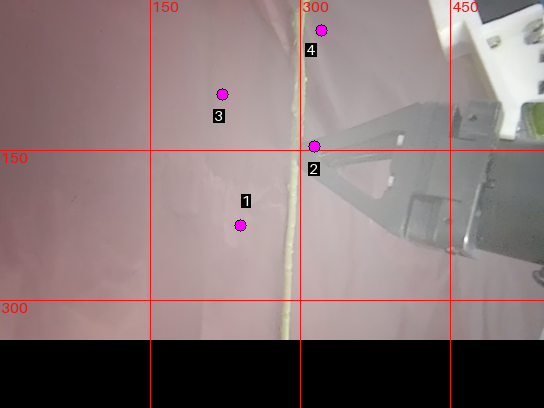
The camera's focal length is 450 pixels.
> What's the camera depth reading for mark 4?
14.9 inches
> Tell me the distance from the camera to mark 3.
11.9 inches
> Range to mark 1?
11.6 inches
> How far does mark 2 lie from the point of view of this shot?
11.6 inches
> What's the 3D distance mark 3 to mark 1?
3.2 inches
